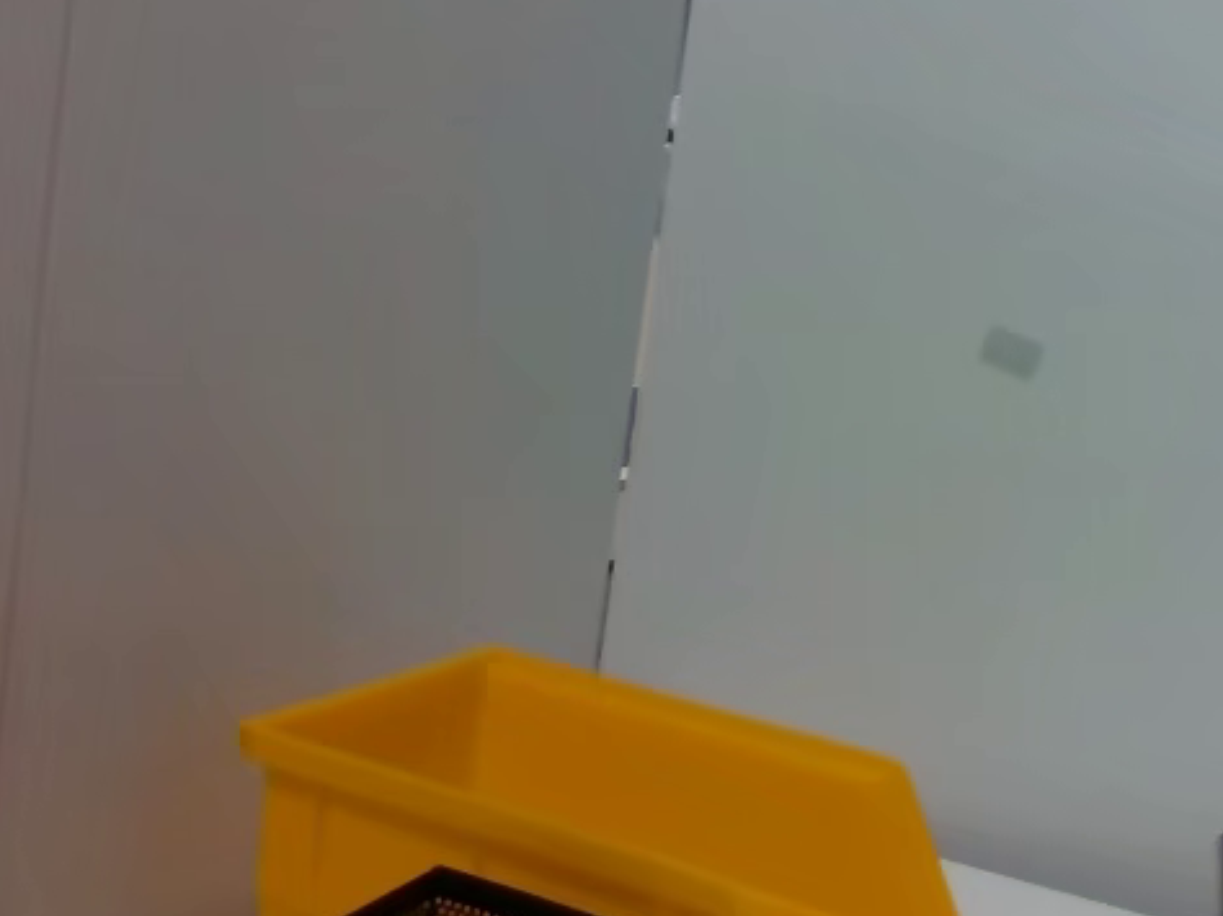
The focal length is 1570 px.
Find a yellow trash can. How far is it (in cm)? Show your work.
Location: (770, 852)
Endpoints: (264, 821), (922, 821)
Span in pixels = 922 - 264 = 658 px
Actual span ≈ 22.1 cm
Distance = focal length * actual span / span in pixels = 1570 * 22.1 / 658 = 52.7 cm
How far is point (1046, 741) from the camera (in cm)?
81.4
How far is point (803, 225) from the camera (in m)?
0.82
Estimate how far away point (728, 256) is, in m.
0.83
